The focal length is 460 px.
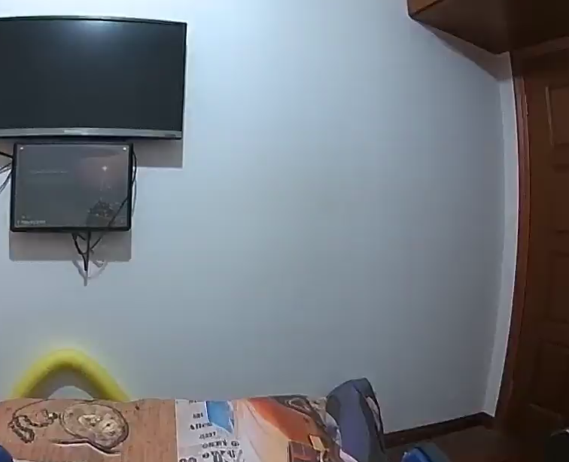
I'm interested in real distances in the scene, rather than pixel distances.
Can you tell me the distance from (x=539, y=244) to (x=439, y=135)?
74.3cm

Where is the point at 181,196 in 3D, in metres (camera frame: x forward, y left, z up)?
(1.581, 0.352, 0.126)

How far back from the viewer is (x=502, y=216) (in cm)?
230.1

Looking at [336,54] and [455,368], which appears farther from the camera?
[455,368]

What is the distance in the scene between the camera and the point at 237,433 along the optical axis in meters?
0.779

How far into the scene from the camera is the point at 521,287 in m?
2.165

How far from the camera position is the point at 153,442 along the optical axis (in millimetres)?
727

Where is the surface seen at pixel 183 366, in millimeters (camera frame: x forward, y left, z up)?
(1580, 360, -485)

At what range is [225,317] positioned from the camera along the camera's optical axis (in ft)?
5.401

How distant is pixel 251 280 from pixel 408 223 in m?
0.772

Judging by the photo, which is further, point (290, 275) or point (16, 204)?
point (290, 275)

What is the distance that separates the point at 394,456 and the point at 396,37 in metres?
1.909

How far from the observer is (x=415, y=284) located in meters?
2.030

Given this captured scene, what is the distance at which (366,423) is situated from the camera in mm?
1630

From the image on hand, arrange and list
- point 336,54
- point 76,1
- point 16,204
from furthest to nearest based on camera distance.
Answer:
point 336,54, point 76,1, point 16,204

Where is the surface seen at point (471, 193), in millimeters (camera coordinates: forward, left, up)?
(2186, -936, 213)

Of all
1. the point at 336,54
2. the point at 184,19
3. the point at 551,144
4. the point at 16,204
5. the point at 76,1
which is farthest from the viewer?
the point at 551,144

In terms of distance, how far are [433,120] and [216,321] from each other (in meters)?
1.363

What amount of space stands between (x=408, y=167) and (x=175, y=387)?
1.342 m

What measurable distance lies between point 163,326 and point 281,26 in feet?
4.107

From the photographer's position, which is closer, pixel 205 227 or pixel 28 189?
pixel 28 189

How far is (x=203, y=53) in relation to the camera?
5.302 feet

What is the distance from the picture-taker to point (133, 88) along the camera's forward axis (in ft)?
4.735
